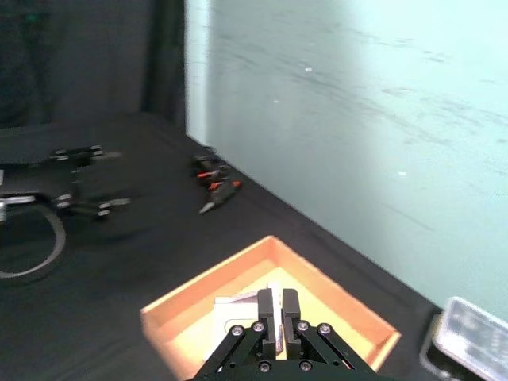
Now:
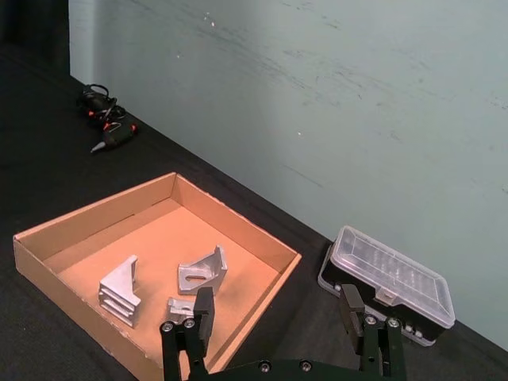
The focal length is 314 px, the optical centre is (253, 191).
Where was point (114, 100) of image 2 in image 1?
[220, 160]
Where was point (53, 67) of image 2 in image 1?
[173, 128]
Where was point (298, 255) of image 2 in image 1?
[397, 334]
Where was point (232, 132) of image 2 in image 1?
[331, 171]
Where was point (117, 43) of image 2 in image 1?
[223, 92]
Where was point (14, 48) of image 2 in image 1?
[147, 116]
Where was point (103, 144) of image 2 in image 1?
[211, 204]
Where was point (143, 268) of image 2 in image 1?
hidden
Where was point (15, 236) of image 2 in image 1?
[142, 310]
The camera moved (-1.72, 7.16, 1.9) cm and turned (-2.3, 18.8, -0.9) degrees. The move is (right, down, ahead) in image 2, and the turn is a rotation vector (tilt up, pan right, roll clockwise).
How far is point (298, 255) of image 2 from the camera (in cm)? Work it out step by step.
In image 1: (397, 334)
Lens distortion: small
Without the rotation = (397, 334) rotated by (2.3, -18.8, 0.9) degrees = (282, 309)
Shift in y = 309 − 255 = 54 px
Pixels from centre = 309 − 191 = 118 px
Depth = (focal length × move down − pixels from centre × move ahead) / shift = (314 × 7.16 − 118 × 1.9) / 54 = (2248.24 − 224.2) / 54 = 2024.04 / 54 = 37.5 cm
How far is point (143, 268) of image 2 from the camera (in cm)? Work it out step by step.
In image 1: hidden, so can't triangulate
Depth by eye ≈ 32.3 cm
